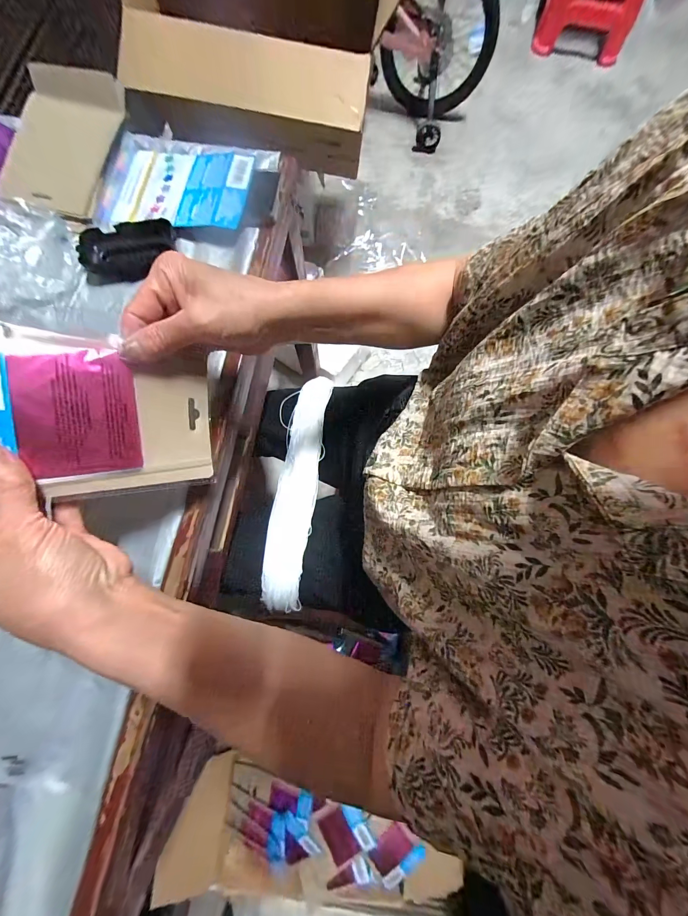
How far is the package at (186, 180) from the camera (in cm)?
39.6
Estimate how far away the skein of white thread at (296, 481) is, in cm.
51.1
